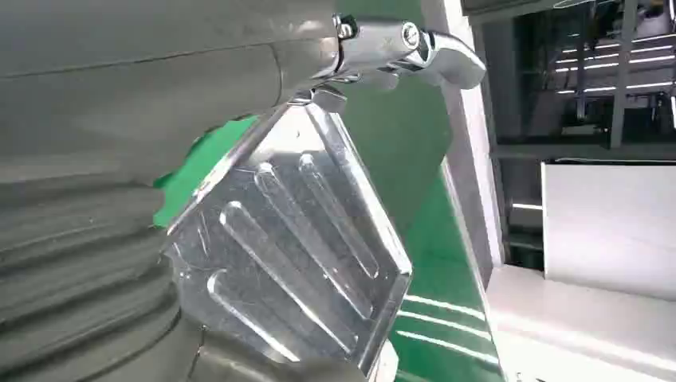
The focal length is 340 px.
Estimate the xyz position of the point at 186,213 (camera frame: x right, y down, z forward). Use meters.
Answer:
(-0.103, 0.014, 0.222)

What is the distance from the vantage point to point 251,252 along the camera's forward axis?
271 mm

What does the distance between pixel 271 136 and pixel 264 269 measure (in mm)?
110

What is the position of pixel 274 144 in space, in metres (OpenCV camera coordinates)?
(-0.058, -0.040, 0.284)

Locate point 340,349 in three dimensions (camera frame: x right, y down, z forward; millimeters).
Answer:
(-4, 175, 377)

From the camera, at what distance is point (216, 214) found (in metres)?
0.24

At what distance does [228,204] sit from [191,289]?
6.3 cm

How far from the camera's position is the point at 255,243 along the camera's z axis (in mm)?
274

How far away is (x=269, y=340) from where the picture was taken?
11.40 inches

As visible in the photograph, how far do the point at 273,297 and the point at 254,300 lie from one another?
0.069 feet

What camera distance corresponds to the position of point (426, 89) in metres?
0.65

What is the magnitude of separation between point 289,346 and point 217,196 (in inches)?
6.31

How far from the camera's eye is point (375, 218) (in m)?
0.40

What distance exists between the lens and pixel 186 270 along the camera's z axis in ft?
0.74

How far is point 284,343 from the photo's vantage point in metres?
0.31

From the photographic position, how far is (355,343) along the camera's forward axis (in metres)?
0.39

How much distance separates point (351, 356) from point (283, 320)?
129 millimetres
